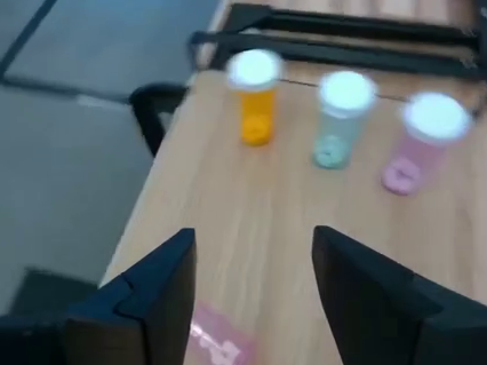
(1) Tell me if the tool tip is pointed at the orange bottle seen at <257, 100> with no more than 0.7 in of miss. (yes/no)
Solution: No.
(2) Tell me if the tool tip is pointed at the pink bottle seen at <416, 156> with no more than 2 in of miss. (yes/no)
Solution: No.
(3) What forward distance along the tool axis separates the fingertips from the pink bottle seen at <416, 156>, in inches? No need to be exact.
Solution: 4 in.
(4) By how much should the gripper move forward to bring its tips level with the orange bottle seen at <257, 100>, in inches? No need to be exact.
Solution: 5 in.
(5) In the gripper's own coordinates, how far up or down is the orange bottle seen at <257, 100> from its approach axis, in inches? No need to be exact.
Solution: Up: 1 in.
